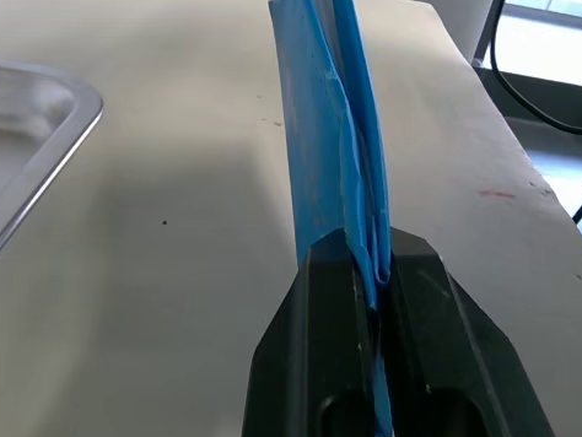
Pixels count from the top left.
Between the spot at (x=463, y=312) and the spot at (x=19, y=415), the one more in the foreground is the spot at (x=463, y=312).
The estimated depth of the spot at (x=28, y=183) from the camera is 16.5 centimetres.
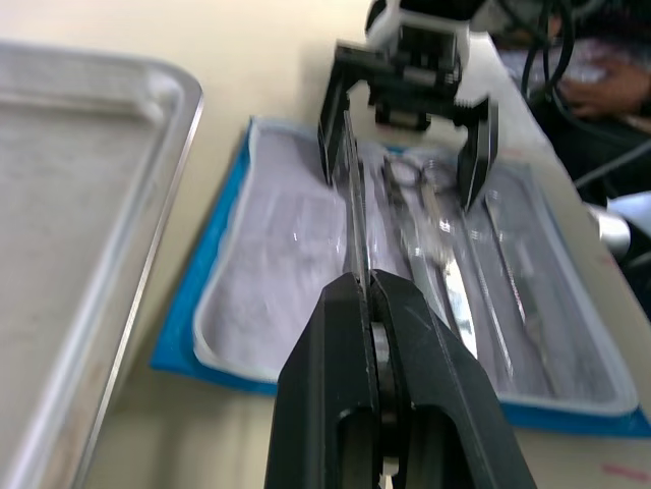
Between the spot at (x=132, y=140) and the spot at (x=515, y=385), the one more in the foreground is the spot at (x=515, y=385).
The estimated depth of the spot at (x=399, y=24) from the camera is 22.4 centimetres.
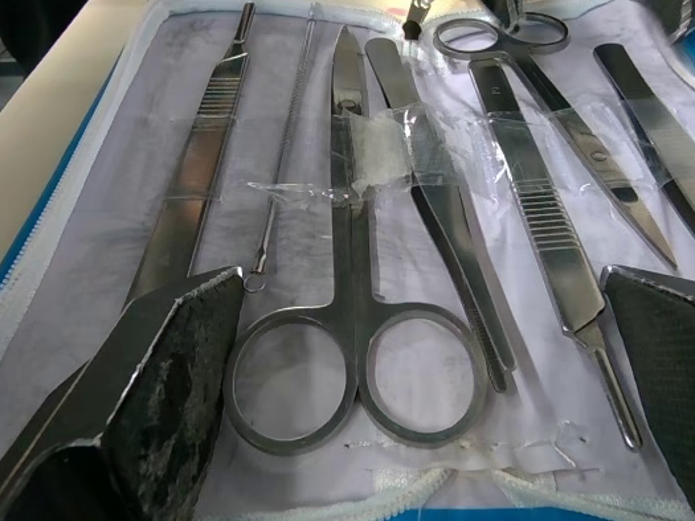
Between the spot at (x=290, y=250) and the spot at (x=352, y=466), the one more in the foreground is the spot at (x=352, y=466).
The estimated depth of the instruments at (x=359, y=224) from the camera is 11.6 centimetres.
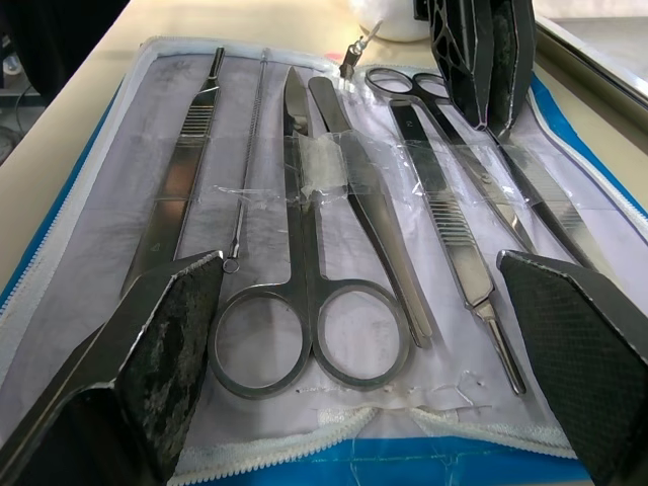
Between the slim handle at (x=182, y=172) and the spot at (x=396, y=88), the one more in the foreground is the slim handle at (x=182, y=172).
The estimated depth of the spot at (x=573, y=82) from the camera is 19.3 centimetres.
